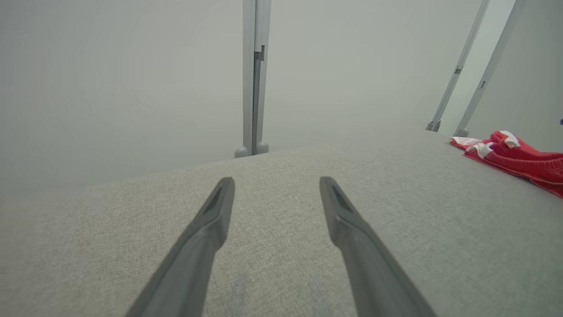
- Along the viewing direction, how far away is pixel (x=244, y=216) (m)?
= 0.197
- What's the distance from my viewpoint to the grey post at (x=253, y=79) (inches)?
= 21.9
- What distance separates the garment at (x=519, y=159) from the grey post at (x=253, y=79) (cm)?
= 54.6
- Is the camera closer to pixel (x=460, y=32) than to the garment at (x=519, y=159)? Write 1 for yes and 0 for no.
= 0
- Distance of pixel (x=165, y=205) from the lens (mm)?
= 207
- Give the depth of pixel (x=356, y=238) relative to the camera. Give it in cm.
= 7.1
